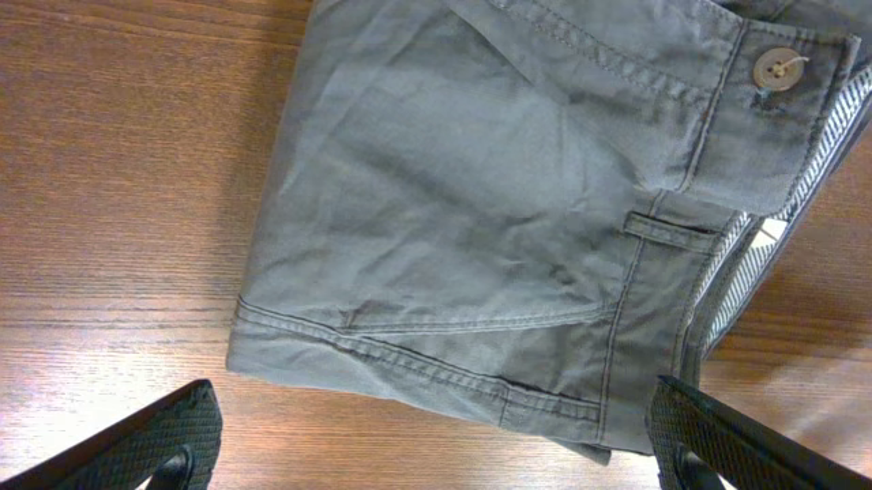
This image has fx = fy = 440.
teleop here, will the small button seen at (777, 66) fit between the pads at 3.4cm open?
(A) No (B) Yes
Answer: B
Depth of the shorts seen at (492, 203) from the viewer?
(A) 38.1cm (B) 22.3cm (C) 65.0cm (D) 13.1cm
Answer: B
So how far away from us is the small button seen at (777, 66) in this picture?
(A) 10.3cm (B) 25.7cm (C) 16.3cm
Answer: C
